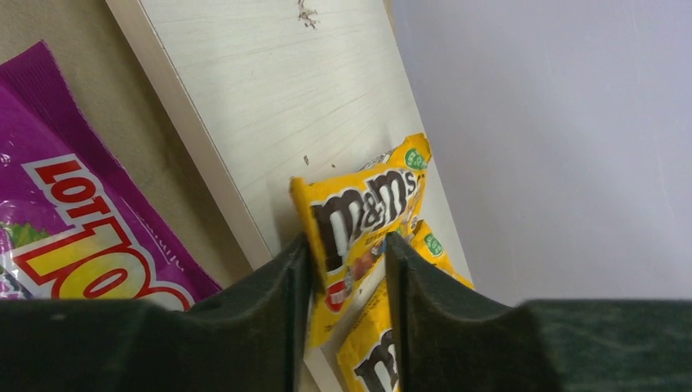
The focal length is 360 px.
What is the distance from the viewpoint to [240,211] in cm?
13.4

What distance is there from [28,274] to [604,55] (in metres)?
0.461

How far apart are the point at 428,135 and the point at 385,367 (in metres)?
0.347

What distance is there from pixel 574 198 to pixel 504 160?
0.083m

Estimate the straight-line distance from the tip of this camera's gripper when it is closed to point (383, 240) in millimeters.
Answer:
22

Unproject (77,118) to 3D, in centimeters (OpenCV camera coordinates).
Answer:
(-8.4, -2.6, 10.7)

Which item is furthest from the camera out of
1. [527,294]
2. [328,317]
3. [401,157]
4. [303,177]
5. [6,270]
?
[527,294]

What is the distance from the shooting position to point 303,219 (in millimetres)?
121

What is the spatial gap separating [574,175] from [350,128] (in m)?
0.299

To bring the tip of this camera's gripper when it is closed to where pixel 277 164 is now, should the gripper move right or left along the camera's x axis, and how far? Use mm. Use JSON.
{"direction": "left", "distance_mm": 30}

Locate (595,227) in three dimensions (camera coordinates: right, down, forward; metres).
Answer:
(0.258, 0.027, 0.374)

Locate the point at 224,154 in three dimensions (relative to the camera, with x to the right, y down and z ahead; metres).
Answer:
(-0.046, -0.017, 0.128)

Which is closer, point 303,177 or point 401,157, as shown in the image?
point 303,177

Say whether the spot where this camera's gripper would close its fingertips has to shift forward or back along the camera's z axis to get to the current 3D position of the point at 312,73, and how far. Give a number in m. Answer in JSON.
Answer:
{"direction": "forward", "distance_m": 0.027}

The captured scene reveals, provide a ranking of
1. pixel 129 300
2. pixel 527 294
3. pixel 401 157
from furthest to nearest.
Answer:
pixel 527 294, pixel 401 157, pixel 129 300

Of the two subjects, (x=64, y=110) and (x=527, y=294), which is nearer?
(x=64, y=110)

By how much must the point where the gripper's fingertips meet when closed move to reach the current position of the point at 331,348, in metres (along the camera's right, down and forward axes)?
(-0.008, 0.050, 0.007)

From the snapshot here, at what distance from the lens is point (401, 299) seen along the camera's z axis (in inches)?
4.02

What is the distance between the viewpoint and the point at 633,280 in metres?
0.362

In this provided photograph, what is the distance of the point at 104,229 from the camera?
4.25 inches

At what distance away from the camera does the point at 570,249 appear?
388 millimetres

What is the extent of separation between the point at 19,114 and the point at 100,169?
2.3cm

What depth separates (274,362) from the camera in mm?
78

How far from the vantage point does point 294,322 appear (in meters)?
0.102

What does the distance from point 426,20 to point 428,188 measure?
0.903ft

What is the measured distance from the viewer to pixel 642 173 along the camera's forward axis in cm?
34.9

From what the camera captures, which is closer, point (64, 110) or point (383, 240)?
point (64, 110)
